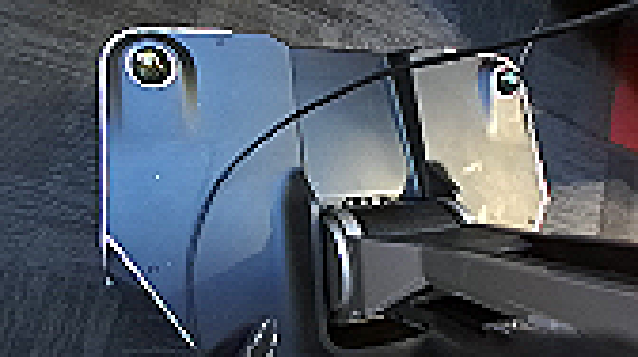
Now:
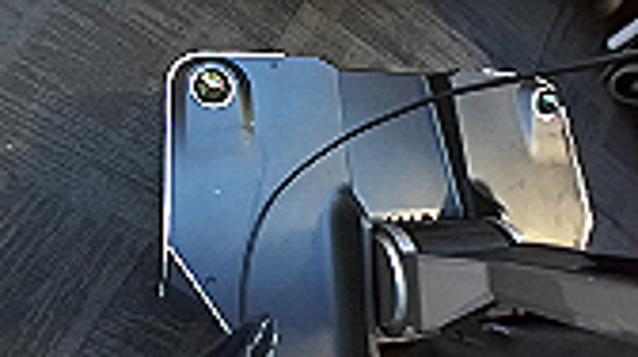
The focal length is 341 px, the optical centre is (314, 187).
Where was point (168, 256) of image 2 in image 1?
[107, 245]
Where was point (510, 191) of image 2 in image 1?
[466, 172]
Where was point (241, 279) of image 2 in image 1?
[186, 266]
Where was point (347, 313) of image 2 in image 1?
[298, 297]
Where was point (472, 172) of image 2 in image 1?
[430, 153]
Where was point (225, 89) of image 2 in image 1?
[165, 68]
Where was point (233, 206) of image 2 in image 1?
[177, 192]
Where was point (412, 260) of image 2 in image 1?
[357, 244]
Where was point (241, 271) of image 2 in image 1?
[186, 259]
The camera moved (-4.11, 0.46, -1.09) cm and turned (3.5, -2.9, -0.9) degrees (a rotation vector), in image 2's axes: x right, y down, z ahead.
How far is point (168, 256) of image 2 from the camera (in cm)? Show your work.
Same point in image 1: (107, 245)
Lens distortion: small
Corrected for the turn = (107, 245) rotated by (-3.5, 2.9, 0.9) degrees = (127, 262)
Disparity in x = 127 - 168 = -41 px
Pixels from centre = 127 - 314 = -187 px
Depth = (focal length · move right - pixels from centre · move ahead) / disparity = (341 · (-4.11) - (-187) · (-1.09)) / (-41) = (-1401.51 - 203.83) / (-41) = -1605.34 / (-41) = 39.2 cm
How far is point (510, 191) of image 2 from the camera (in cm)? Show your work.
Same point in image 1: (466, 172)
Lens distortion: small
Corrected for the turn = (466, 172) rotated by (-3.5, 2.9, 0.9) degrees = (487, 195)
Disparity in x = 487 - 510 = -23 px
Pixels from centre = 487 - 314 = 173 px
Depth = (focal length · move right - pixels from centre · move ahead) / disparity = (341 · (-4.11) - 173 · (-1.09)) / (-23) = (-1401.51 - (-188.57)) / (-23) = -1212.94 / (-23) = 52.7 cm
